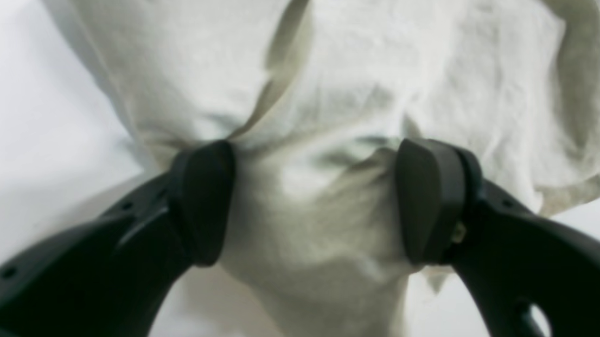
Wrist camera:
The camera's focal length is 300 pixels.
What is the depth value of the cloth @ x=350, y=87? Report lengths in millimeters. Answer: 102 mm
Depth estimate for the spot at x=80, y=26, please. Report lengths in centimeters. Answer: 11.0 cm
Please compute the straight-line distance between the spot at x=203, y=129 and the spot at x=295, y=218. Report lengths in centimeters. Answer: 4.1 cm
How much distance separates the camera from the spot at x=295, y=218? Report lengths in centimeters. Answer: 9.7 cm
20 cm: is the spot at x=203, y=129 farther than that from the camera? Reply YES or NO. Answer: NO
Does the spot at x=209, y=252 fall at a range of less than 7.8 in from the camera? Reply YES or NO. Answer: YES
